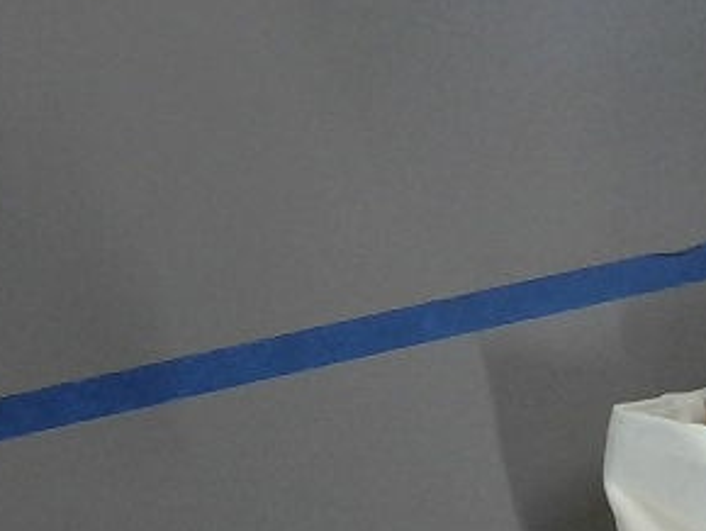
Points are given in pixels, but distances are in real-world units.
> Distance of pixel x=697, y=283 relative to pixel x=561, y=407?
Around 51 mm, point to point.
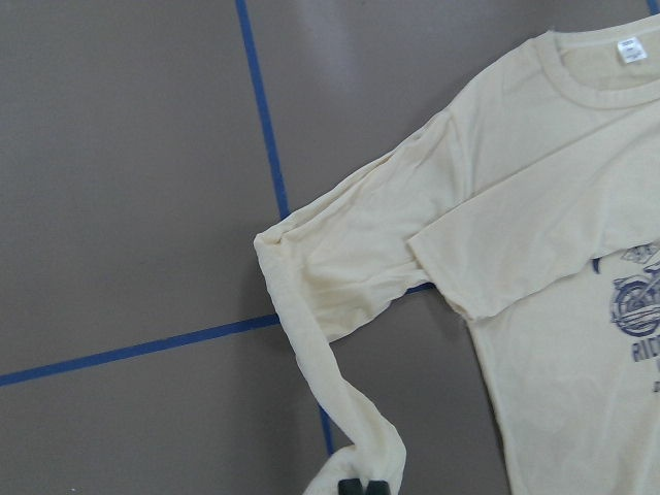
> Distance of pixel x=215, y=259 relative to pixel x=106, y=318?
Around 116 mm, point to point.
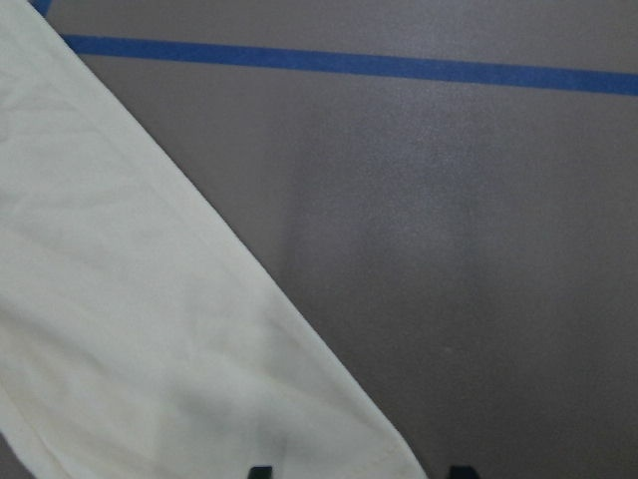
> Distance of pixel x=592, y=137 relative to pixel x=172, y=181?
Around 169 mm, point to point.
